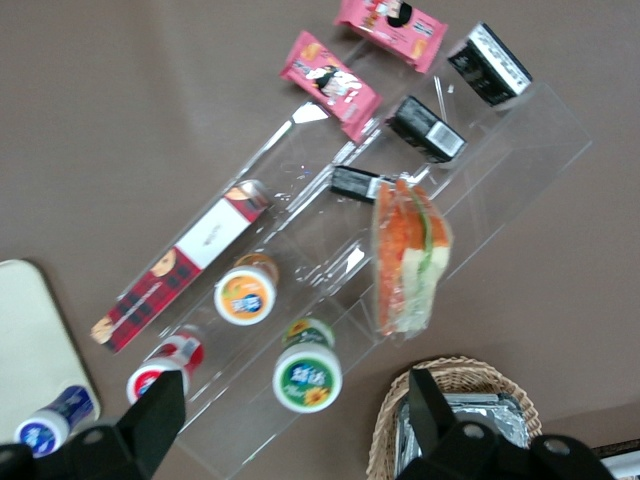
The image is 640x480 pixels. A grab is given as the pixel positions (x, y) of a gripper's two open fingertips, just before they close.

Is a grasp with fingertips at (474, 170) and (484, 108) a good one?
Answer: No

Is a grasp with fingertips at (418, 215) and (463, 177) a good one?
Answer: No

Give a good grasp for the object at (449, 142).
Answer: [[409, 158], [447, 119]]

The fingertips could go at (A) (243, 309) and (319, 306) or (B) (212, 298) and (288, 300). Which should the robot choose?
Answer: B

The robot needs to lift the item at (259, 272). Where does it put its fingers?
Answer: [[217, 268], [281, 307]]

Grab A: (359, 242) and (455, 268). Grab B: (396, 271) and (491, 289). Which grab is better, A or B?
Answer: A

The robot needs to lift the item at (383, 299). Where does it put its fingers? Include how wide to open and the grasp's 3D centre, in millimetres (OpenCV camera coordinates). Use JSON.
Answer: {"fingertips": [[360, 235], [454, 276]], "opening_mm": 82, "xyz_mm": [65, 12, 298]}

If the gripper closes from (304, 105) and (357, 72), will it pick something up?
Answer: Yes

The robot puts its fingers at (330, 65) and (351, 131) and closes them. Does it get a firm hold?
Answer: No

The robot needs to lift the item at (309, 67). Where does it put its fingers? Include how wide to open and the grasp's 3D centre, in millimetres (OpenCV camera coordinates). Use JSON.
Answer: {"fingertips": [[310, 114], [352, 63]], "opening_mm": 78, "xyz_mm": [8, -182, 461]}

